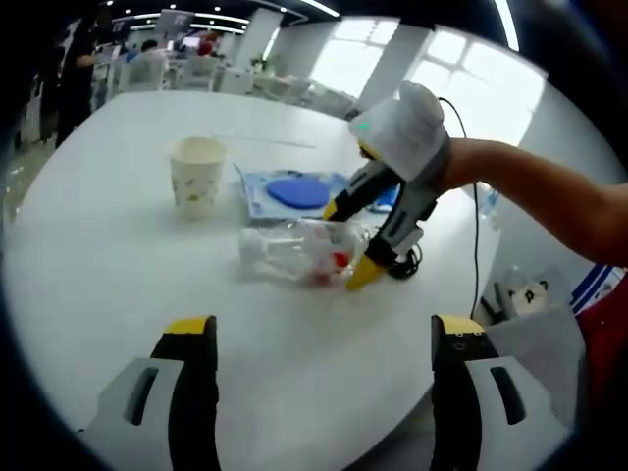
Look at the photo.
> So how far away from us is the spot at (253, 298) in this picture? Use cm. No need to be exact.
18 cm
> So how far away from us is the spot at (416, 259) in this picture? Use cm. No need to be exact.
34 cm
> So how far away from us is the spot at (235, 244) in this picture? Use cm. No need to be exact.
22 cm
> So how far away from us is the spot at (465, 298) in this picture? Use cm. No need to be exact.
32 cm
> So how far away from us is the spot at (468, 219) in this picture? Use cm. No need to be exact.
81 cm
